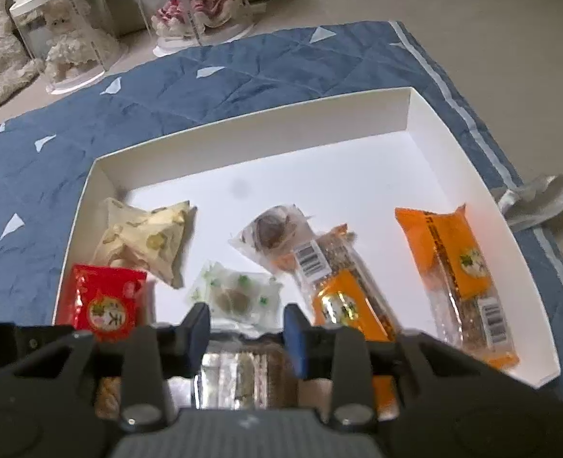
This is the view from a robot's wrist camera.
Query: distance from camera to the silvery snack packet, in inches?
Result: 7.6 inches
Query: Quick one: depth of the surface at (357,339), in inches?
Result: 3.5 inches
